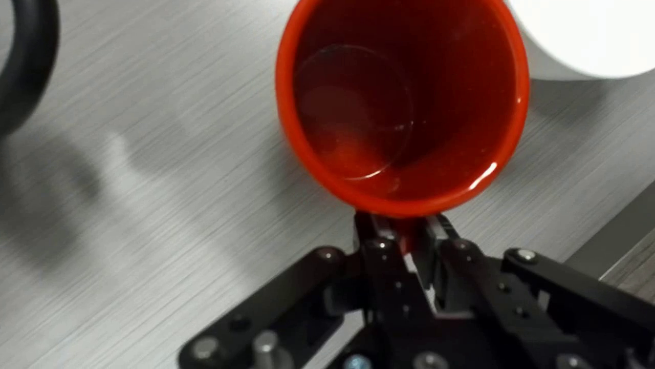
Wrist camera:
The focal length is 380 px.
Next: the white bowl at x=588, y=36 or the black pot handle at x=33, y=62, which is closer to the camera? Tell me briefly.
The black pot handle is closer.
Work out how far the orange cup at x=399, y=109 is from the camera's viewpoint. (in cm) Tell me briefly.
The depth is 20.7 cm.
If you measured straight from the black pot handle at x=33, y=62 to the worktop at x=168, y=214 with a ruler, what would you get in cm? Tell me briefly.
Best guess: 12.6 cm.
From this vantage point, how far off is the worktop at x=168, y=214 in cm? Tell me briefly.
About 23.0 cm from the camera.
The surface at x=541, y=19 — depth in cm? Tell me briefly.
18.4 cm, roughly.
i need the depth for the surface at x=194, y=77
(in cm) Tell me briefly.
The surface at x=194, y=77 sits about 22.7 cm away.
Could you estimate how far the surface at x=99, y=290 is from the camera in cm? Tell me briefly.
Around 22.5 cm.
